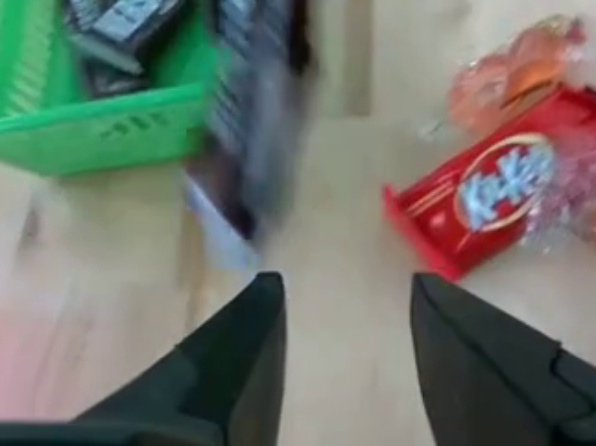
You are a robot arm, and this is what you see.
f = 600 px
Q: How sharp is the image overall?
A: The image is rather blurry, with noticeable motion blur on the dark item near the upper centre.
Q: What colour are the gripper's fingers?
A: Black
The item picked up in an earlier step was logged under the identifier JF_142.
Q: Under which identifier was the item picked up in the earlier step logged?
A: It was logged under the identifier JF_142.
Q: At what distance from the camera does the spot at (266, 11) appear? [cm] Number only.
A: 10.6
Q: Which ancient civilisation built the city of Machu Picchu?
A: The Inca civilisation
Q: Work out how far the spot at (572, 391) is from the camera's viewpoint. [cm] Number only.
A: 6.5
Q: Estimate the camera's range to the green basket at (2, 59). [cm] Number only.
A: 22.0
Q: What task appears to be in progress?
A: The gripper appears to be sorting or moving packaged items on a table, possibly into or out of a container.
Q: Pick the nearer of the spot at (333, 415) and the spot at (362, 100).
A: spot at (333, 415)
